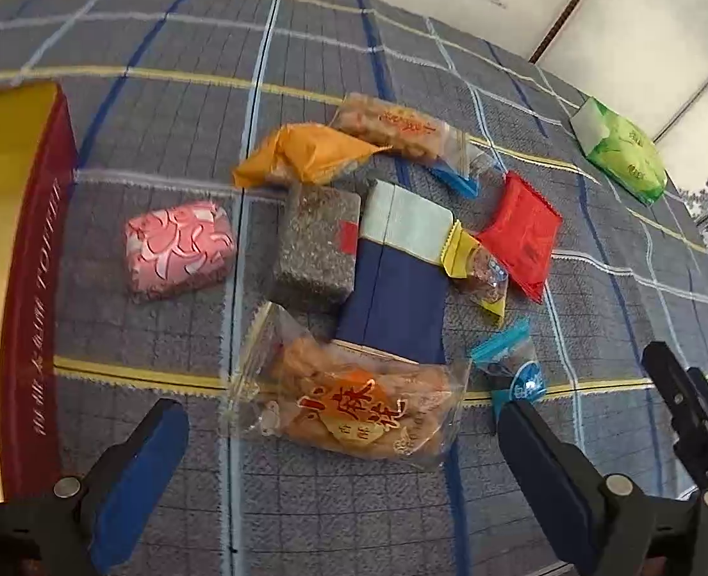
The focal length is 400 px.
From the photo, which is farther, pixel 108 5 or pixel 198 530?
pixel 108 5

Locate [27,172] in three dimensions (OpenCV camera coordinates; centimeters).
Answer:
(-13.9, -5.0, 12.0)

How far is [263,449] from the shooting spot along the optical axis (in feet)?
0.501

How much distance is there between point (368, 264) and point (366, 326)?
3.3 cm

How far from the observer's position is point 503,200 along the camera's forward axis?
0.881 feet

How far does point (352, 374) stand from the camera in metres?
0.144

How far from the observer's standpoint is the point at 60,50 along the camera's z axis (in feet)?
0.727

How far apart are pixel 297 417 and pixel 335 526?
0.180ft

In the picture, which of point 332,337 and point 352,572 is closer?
point 352,572

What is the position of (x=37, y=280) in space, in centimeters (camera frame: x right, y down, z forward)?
(-13.3, -0.4, 12.6)

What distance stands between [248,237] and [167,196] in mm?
53

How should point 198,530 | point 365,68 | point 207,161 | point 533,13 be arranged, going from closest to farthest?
1. point 198,530
2. point 207,161
3. point 365,68
4. point 533,13

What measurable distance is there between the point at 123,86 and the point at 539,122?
1.382 feet

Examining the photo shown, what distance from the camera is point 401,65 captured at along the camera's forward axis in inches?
13.35

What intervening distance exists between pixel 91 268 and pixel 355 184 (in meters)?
0.161

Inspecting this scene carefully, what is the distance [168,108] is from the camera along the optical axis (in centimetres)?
22.4

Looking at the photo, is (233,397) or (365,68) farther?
(365,68)

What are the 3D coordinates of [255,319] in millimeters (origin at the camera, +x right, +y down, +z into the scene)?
(-43, 14, 169)

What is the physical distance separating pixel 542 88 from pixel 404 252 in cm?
45.1

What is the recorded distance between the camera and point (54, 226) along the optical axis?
15.0 centimetres

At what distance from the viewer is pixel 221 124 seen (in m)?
0.231

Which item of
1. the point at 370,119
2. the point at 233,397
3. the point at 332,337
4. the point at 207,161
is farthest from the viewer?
the point at 370,119

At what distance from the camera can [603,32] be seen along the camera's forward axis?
1.764 feet
